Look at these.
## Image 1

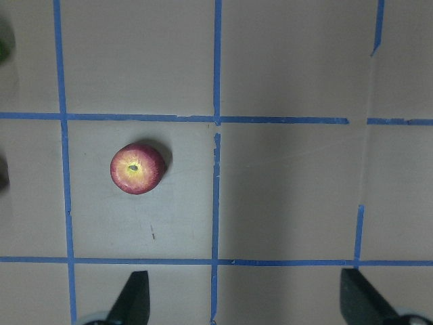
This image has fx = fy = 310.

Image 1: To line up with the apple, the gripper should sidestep left.
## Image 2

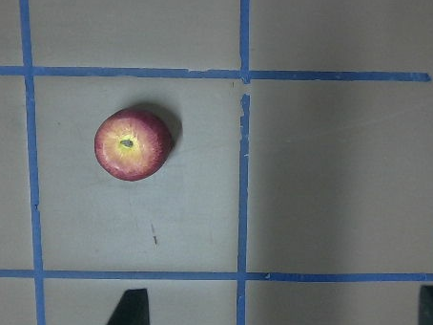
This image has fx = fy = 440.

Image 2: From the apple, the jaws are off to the right as seen in the photo.
